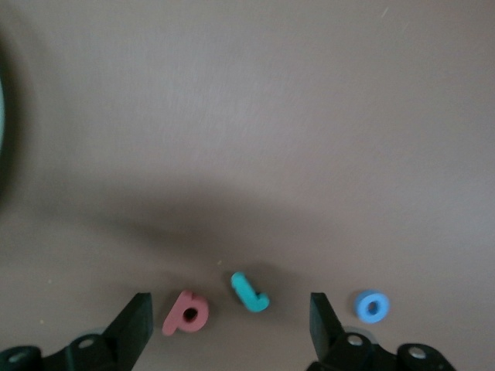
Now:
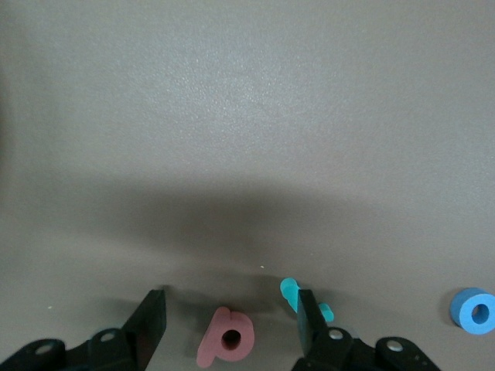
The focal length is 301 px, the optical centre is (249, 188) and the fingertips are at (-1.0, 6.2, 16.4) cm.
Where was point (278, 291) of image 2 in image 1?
[229, 281]
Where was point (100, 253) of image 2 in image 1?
[96, 242]
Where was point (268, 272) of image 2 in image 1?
[224, 266]
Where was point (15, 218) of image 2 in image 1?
[31, 210]
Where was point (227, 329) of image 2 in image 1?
[188, 307]
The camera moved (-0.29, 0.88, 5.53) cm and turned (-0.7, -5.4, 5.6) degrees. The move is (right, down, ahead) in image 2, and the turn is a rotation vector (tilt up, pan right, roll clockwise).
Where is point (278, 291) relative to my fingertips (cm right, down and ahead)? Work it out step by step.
Same point in image 1: (229, 281)
Lens distortion: small, but the shift is too small to rely on once the turn is undone
Depth ≈ 16.3 cm
Right of the camera = (x - centre x) * depth / focal length = (278 - 249) * 16.3 / 301 = 1.6 cm
Down from the camera = (y - centre y) * depth / focal length = (291 - 188) * 16.3 / 301 = 5.6 cm
From the fingertips = (right, down, depth) - fingertips = (1.6, 5.6, 16.3) - (-1.0, 6.2, 16.4) = (2.6, -0.6, -0.1) cm
Between the fingers? maybe
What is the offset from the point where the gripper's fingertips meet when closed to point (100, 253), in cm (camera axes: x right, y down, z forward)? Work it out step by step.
Same point in image 1: (96, 242)
Lens distortion: small
Without the rotation = (96, 242) rotated by (0.7, 5.4, -5.6) degrees = (136, 249)
Shift in x = 136 - 100 = 36 px
Pixels from centre = 136 - 249 = -113 px
Depth = (focal length * move right - pixels from centre * move ahead) / shift = (301 * (-0.29) - (-113) * 5.53) / 36 = (-87.29 - (-624.89)) / 36 = 537.6 / 36 = 14.9 cm
Right of the camera = (x - centre x) * depth / focal length = (100 - 249) * 14.9 / 301 = -7.4 cm
Down from the camera = (y - centre y) * depth / focal length = (253 - 188) * 14.9 / 301 = 3.2 cm
From the fingertips = (right, down, depth) - fingertips = (-7.4, 3.2, 14.9) - (-1.0, 6.2, 16.4) = (-6.4, -3.0, -1.5) cm
Between the fingers? no
